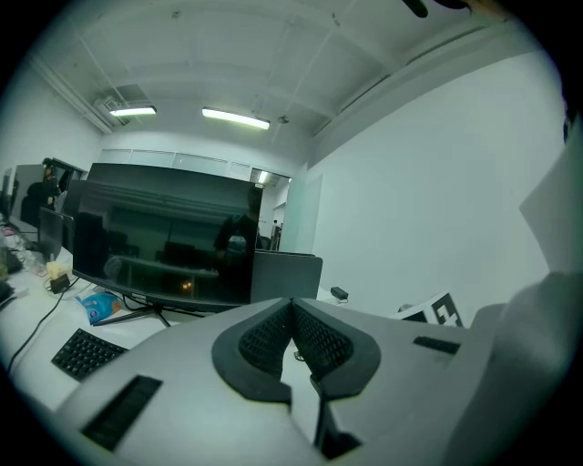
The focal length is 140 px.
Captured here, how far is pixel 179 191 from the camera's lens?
313mm

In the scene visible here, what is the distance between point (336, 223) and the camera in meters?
2.145

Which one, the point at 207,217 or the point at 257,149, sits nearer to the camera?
the point at 207,217

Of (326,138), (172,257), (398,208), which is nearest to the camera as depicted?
(172,257)

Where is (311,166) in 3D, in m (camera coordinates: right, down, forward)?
(0.546, -1.927, 3.771)

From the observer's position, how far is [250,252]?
386mm

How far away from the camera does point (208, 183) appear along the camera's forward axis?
34.6 cm

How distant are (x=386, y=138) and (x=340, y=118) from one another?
6.532 ft

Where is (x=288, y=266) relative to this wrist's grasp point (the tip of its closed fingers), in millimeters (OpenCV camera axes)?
(-23, 78, 408)

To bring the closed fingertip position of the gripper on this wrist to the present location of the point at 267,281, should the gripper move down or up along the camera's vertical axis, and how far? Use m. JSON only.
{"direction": "down", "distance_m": 0.131}

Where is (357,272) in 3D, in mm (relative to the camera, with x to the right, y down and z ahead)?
(837, 522, 1638)

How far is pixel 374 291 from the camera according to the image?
53.91 inches

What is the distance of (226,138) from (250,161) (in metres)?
0.892

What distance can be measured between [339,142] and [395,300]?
3.149 m

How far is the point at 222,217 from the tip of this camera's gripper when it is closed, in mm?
335

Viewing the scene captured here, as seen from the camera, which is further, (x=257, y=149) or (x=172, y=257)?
(x=257, y=149)

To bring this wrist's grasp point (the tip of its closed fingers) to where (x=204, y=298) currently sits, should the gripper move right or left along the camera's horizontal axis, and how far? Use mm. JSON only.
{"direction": "left", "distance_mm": 252}

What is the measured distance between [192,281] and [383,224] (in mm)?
1718

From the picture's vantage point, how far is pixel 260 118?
7.190 ft

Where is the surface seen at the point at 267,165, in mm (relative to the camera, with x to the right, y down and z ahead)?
(-647, -1741, 3343)

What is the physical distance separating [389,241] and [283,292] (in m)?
1.356

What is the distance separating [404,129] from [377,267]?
1.674 meters

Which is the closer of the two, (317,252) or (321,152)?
(317,252)

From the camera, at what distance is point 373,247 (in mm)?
1484

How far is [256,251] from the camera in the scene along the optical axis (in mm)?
476

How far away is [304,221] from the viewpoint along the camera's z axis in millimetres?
3052

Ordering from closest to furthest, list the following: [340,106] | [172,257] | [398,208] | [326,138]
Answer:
[172,257], [398,208], [340,106], [326,138]
